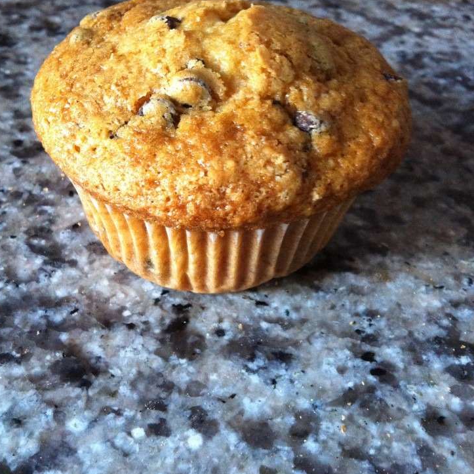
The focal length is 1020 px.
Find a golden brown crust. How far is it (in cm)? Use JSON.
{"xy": [219, 111], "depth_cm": 22.2}
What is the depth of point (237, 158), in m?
0.216
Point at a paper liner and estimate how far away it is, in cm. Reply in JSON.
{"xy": [208, 249], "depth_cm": 23.3}
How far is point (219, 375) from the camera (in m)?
0.230
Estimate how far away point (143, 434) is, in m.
0.219
